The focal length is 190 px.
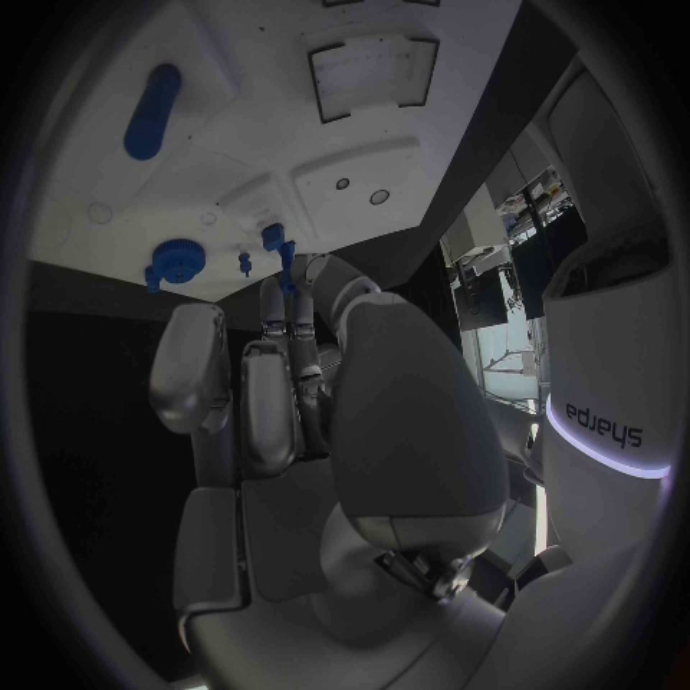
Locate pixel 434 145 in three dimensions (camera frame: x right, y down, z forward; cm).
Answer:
(8.8, -14.9, 13.2)

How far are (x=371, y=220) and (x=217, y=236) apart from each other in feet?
0.614

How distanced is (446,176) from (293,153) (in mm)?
177

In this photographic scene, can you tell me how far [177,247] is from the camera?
142 mm

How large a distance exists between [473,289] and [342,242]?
1.720m

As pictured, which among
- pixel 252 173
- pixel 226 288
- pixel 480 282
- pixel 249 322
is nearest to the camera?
pixel 252 173

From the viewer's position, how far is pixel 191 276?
0.177 metres

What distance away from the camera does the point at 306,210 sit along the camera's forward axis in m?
0.181

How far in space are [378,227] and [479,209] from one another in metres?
1.474

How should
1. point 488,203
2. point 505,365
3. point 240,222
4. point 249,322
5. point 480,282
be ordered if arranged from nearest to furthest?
point 240,222
point 249,322
point 488,203
point 480,282
point 505,365

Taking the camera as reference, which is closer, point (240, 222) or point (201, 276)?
point (240, 222)

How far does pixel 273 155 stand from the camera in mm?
113

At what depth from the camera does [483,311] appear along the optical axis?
138.8 cm

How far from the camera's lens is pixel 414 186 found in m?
0.184

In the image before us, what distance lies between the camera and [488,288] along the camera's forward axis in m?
1.320

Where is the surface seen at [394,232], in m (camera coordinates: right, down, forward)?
(0.089, -0.149, 0.293)

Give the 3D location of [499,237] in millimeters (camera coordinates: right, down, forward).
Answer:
(1289, -696, 1171)

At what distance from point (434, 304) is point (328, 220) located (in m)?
1.432

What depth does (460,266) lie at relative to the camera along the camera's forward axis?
1.428 meters

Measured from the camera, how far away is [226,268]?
23.0cm

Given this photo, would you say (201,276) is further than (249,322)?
No

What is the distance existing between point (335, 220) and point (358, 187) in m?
0.054
